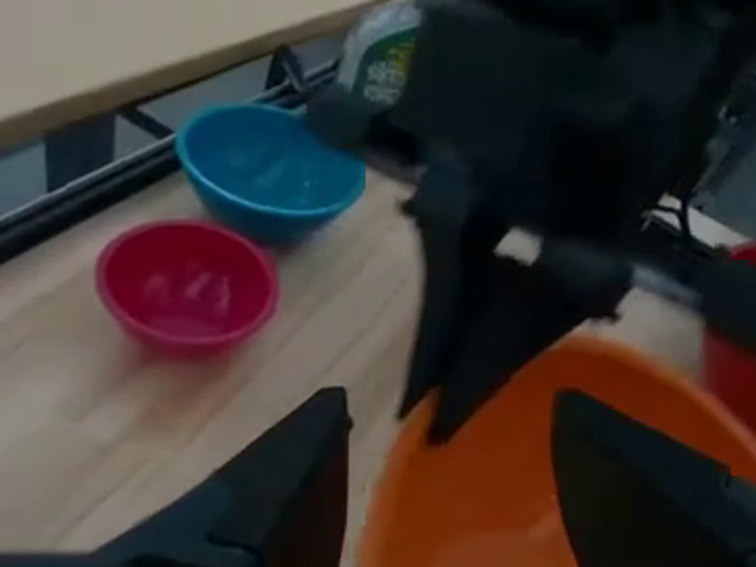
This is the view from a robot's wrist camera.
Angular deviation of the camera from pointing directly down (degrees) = 47
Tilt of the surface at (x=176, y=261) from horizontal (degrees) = 48
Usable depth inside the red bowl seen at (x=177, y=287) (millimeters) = 51
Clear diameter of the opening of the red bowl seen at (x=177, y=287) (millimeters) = 107
